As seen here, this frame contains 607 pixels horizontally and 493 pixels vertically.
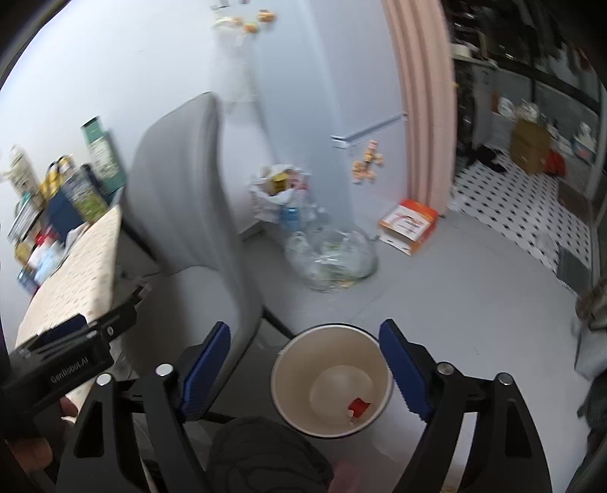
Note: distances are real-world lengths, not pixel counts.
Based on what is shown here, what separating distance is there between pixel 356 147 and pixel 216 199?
0.62 metres

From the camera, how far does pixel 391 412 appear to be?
2.022 feet

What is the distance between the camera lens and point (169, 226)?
605 mm

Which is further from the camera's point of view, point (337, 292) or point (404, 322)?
point (337, 292)

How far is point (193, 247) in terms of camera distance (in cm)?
63.5

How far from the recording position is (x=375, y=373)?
20.65 inches

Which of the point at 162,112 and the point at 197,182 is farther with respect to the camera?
the point at 162,112

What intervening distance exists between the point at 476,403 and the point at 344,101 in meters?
0.82

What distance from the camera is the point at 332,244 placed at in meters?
0.94

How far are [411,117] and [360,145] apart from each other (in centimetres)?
36.1

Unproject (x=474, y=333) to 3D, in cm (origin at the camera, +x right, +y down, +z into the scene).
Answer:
(66.7, 28.8, 69.8)

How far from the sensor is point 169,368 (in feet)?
0.22

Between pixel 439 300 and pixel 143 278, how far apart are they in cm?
145.1

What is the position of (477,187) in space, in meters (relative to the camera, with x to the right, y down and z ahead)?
(1.220, -0.510, 1.243)

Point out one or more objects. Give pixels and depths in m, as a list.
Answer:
- orange box [408,224]: 1.024 m
- small red wrapper scrap [359,407]: 0.519 m
- cream bin [288,402]: 0.437 m

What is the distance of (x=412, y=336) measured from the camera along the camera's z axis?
2.560ft

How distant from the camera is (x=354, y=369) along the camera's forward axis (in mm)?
589

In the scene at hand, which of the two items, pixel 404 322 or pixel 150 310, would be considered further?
pixel 404 322
